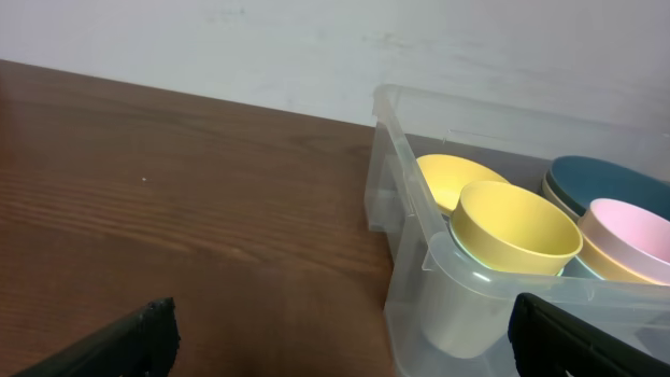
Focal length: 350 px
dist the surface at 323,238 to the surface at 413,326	16 centimetres
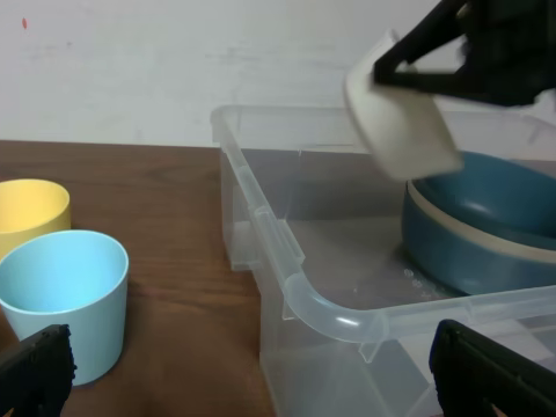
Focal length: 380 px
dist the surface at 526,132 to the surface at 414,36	32 centimetres
